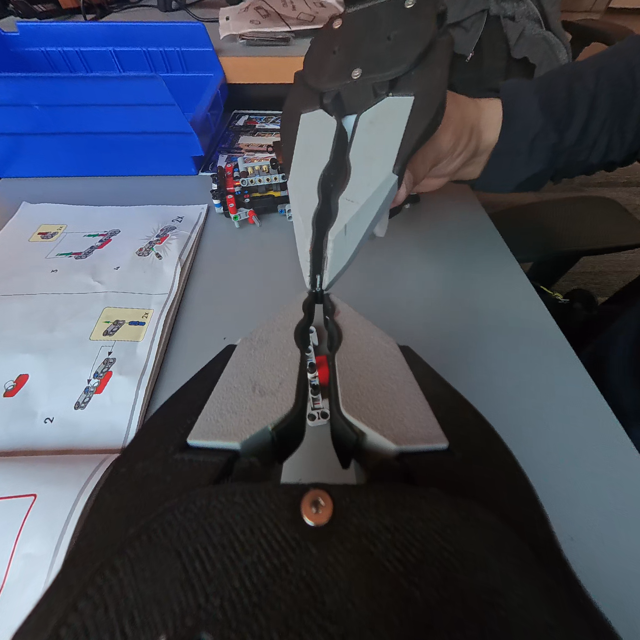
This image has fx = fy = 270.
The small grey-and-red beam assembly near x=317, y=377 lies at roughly 190 millimeters from the camera.
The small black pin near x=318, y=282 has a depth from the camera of 142 millimeters.
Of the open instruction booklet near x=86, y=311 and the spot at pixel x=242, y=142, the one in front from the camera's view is the open instruction booklet near x=86, y=311.
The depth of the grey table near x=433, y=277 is 249 millimeters.
